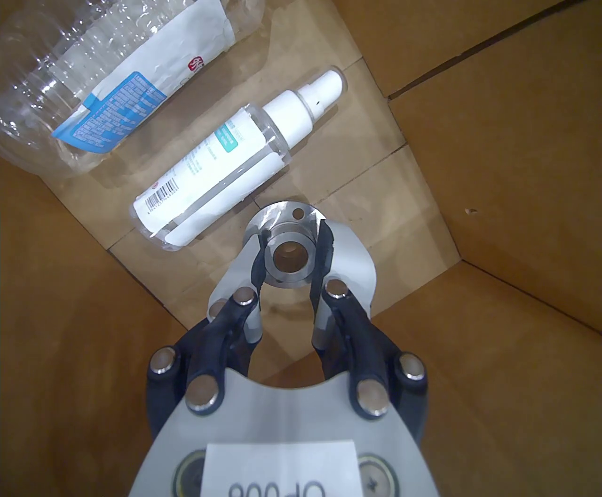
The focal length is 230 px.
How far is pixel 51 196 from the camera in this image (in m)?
0.141

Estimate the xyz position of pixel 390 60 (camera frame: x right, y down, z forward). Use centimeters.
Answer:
(5.4, -9.9, 11.7)

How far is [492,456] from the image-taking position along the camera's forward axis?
9.6 centimetres

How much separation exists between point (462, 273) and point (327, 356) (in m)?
0.162

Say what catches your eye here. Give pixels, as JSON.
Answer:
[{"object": "spray bottle", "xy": [225, 160]}, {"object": "clear water bottle", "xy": [94, 94]}, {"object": "small metal flanged ring", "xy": [282, 214]}]

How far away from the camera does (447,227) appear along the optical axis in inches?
6.88

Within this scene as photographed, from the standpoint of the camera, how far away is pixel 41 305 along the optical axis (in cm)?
10.6

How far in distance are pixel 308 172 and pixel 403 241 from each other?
0.094m

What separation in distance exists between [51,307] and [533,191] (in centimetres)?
23.6

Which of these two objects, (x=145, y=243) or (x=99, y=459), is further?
(x=145, y=243)

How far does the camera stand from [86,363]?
11.1cm

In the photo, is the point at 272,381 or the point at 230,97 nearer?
the point at 230,97

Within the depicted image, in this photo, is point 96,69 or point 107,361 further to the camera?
point 107,361

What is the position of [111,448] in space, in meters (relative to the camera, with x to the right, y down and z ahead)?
(-0.086, 0.099, 0.098)

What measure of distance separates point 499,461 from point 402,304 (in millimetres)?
111

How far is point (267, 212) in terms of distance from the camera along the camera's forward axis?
135mm

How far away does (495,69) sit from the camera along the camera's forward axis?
0.073 m

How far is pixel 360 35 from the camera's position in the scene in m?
0.124
